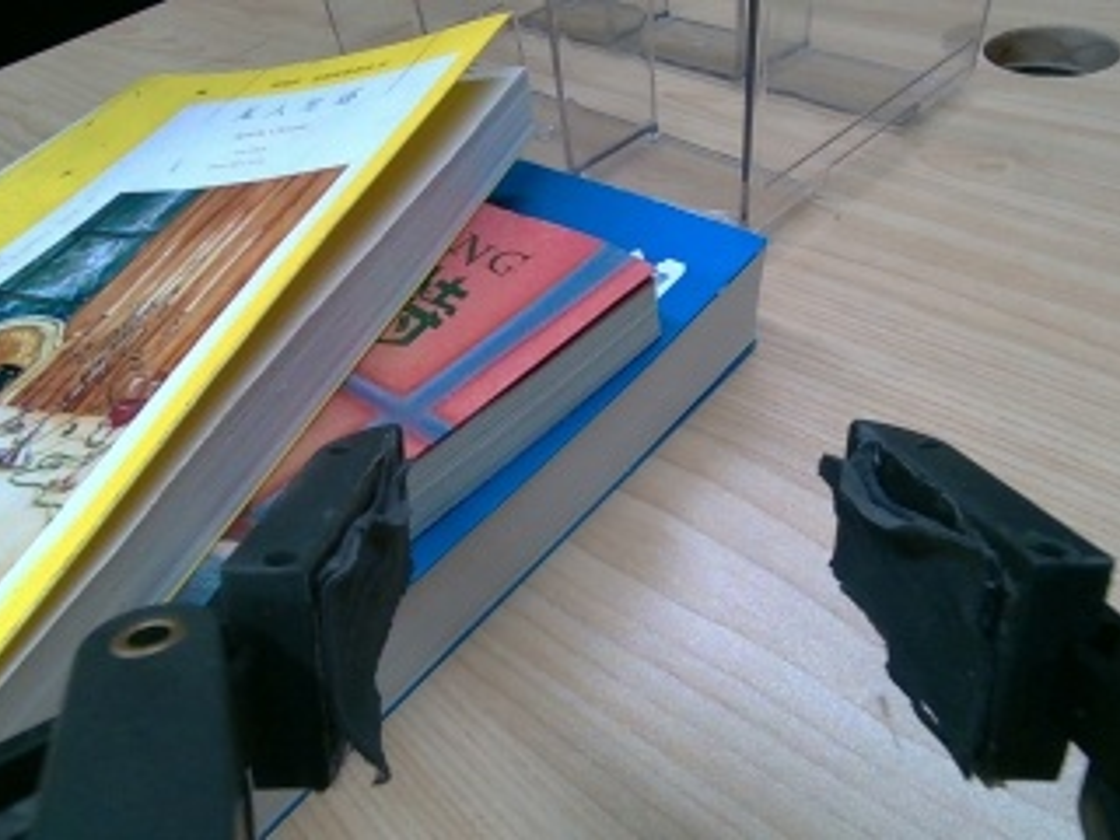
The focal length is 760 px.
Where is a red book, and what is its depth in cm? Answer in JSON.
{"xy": [526, 320], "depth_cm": 15.6}
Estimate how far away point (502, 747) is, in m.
0.15
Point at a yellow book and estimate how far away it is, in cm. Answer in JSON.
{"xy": [36, 330], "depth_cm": 15.7}
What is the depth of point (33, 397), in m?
0.14
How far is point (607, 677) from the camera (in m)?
0.16
